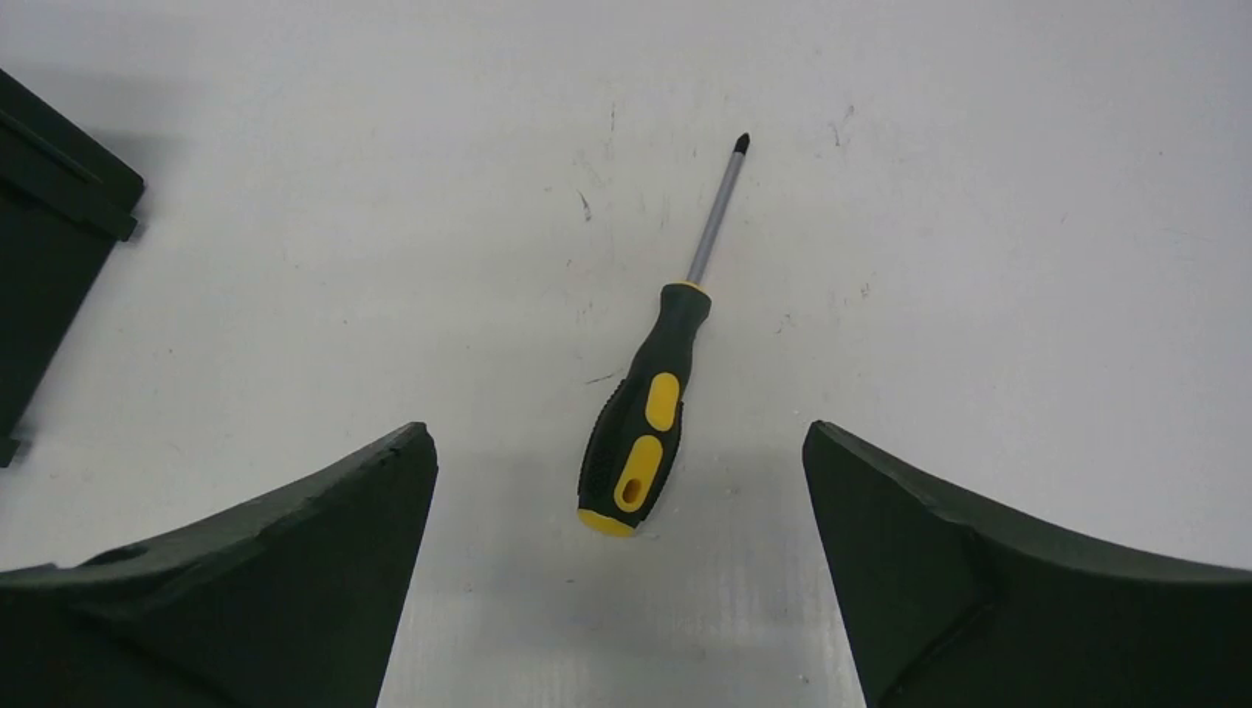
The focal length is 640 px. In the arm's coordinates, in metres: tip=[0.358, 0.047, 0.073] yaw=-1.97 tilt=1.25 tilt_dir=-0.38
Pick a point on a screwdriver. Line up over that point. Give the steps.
Screwdriver: pixel (645, 428)
Where the gripper would land: (631, 465)
Error right in the picture ≈ 0.004 m
Error up in the picture ≈ 0.011 m
Picture right, in the arm's axes = (cos(yaw), sin(yaw)) = (cos(-1.97), sin(-1.97)) = (-0.389, -0.921)
Picture up, in the arm's axes = (-sin(yaw), cos(yaw)) = (0.921, -0.389)
Move = error right * picture right + error up * picture up = 0.004 * (-0.389, -0.921) + 0.011 * (0.921, -0.389) = (0.009, -0.008) m
Goal = tip + move = (0.358, 0.047) + (0.009, -0.008) = (0.367, 0.039) m
Distance to move = sqrt(0.009^2 + (-0.008)^2) = 0.012 m
Already lined up (within 0.02 m)? 0.012 < 0.02, so yes
